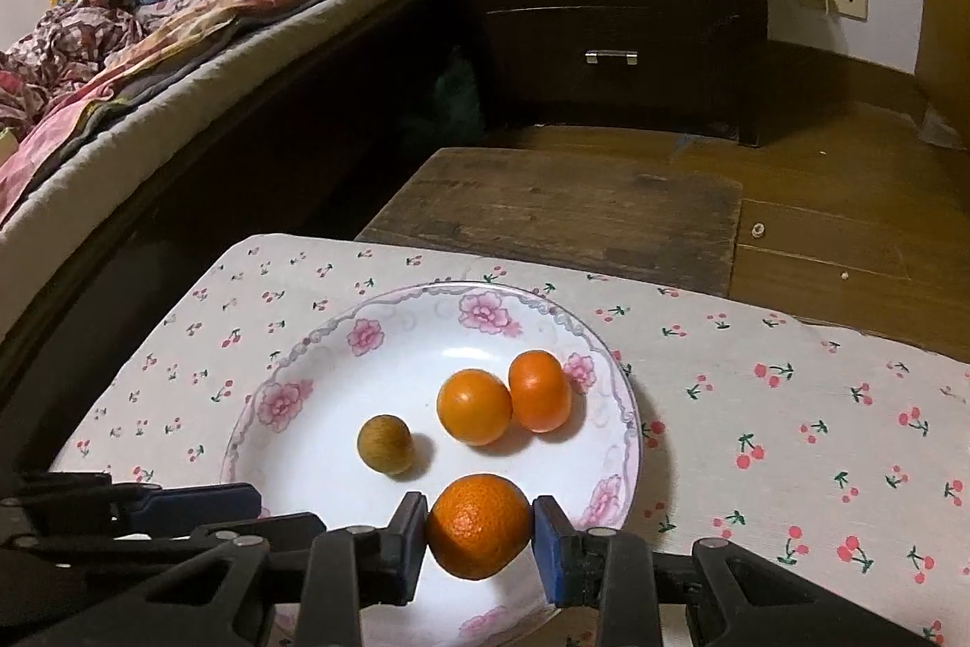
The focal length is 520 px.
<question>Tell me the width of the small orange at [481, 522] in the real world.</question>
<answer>roughly 3.0 cm</answer>
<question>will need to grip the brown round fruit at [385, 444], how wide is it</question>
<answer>roughly 2.5 cm</answer>
